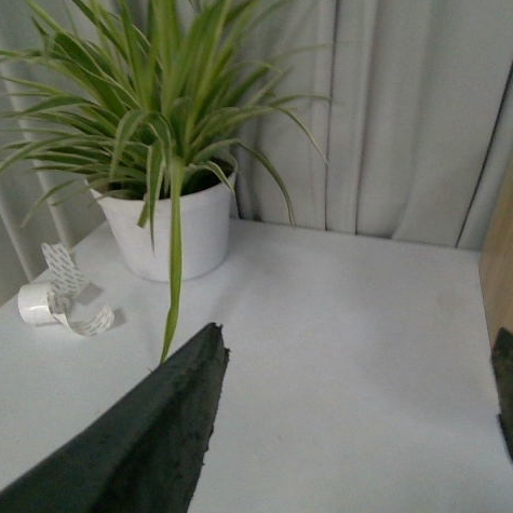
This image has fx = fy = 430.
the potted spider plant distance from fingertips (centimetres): 43.5
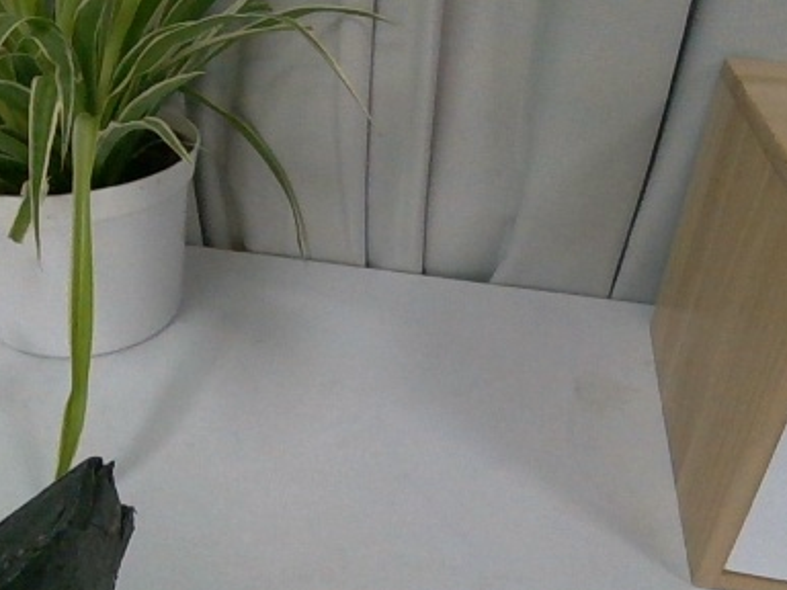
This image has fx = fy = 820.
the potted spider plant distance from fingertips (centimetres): 36.1
